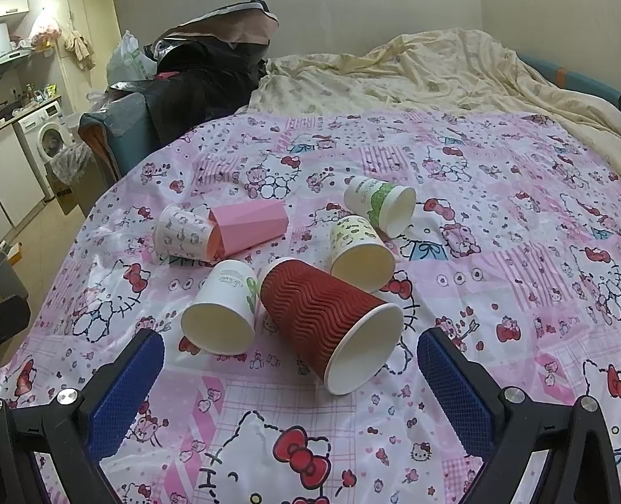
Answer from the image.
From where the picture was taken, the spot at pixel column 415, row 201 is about 16.2 inches away.
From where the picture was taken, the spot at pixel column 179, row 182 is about 21.5 inches away.
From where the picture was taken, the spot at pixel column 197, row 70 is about 37.2 inches away.
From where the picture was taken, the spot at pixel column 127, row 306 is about 13.1 inches away.
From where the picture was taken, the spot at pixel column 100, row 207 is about 18.8 inches away.
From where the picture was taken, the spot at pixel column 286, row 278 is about 11.0 inches away.
